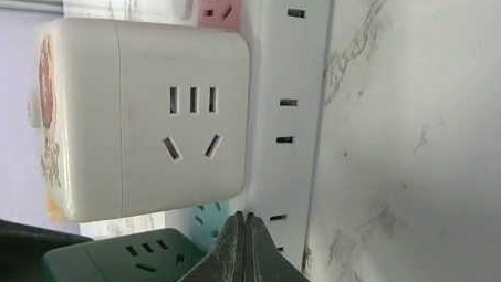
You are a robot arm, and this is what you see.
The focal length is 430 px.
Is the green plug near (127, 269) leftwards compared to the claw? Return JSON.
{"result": true}
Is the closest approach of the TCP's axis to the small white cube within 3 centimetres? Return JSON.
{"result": false}
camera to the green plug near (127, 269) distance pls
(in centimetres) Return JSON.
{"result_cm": 15.4}
